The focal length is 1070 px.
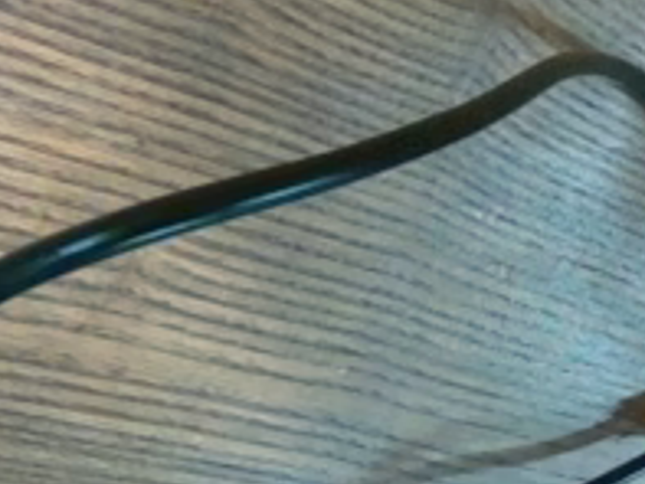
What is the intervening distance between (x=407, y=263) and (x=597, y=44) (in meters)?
0.04

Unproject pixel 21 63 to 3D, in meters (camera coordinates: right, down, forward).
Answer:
(-0.037, -0.022, 0.139)

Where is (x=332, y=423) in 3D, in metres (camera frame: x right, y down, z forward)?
(0.002, 0.030, 0.173)

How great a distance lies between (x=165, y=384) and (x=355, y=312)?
0.03 m

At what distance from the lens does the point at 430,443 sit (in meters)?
0.18

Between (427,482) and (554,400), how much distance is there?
0.090 ft

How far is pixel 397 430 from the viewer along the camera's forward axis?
17.8 cm

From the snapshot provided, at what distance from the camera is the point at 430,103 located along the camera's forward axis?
15.9 cm

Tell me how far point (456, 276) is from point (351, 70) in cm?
3.9

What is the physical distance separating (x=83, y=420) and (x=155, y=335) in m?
0.02

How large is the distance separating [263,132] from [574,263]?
0.06m

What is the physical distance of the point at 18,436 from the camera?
15.5cm

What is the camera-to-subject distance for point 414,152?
0.514 ft

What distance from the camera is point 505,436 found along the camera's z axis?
18.6 centimetres

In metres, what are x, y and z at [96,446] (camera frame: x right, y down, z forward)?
(-0.033, 0.030, 0.160)

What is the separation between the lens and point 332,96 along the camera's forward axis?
15.4 cm

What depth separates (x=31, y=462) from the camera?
157 millimetres

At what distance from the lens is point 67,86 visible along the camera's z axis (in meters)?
0.14
